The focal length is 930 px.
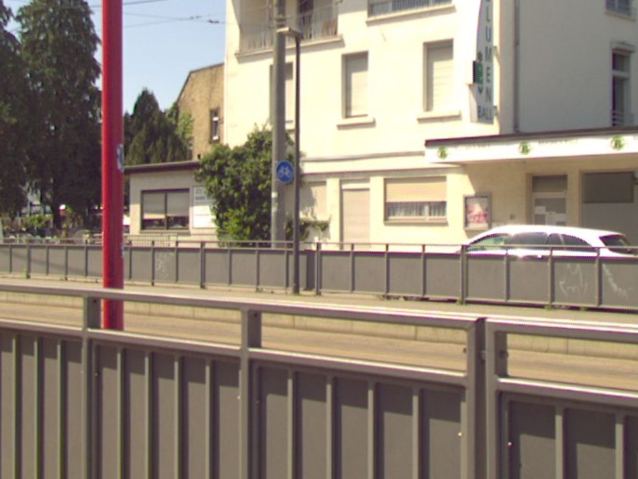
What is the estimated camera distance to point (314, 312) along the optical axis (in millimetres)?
13004

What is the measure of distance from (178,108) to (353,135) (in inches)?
1504

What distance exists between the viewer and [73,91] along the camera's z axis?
162 ft

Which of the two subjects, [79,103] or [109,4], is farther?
[79,103]

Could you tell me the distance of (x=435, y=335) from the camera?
11883 mm

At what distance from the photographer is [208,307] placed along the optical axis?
14.2 m

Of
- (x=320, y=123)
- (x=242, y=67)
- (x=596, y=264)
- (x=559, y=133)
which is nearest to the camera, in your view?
(x=596, y=264)

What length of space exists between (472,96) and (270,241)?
9015mm

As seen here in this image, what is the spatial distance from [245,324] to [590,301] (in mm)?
4984

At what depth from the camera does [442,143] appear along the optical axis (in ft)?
81.1

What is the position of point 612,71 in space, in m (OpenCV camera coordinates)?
(9.12, -5.14, 29.40)

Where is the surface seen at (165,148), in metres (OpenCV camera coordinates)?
(-8.46, -4.88, 50.06)

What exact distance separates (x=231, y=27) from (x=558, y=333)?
23.7m

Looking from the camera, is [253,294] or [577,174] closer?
[253,294]

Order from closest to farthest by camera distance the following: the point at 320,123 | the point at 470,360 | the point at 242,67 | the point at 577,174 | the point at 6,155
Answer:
the point at 470,360 < the point at 577,174 < the point at 320,123 < the point at 242,67 < the point at 6,155

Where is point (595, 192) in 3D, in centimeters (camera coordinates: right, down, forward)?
(720, -120, 2477)

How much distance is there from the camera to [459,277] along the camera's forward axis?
14798 millimetres

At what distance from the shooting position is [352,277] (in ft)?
52.2

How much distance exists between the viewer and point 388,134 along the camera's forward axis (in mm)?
28444

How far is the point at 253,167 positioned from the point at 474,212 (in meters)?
8.04

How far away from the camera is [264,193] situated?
30822mm

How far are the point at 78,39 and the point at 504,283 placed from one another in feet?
134

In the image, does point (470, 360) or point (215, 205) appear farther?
point (215, 205)
